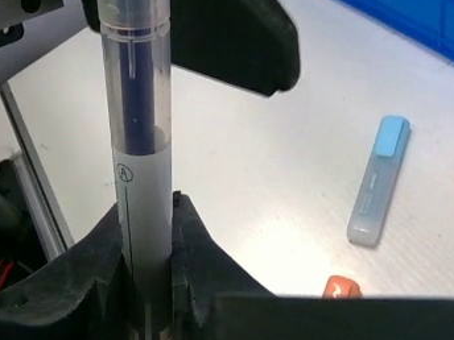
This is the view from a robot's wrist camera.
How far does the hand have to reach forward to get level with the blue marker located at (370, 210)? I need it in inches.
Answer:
5.5 inches.
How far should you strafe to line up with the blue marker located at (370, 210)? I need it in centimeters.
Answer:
Approximately 15.8 centimeters right.
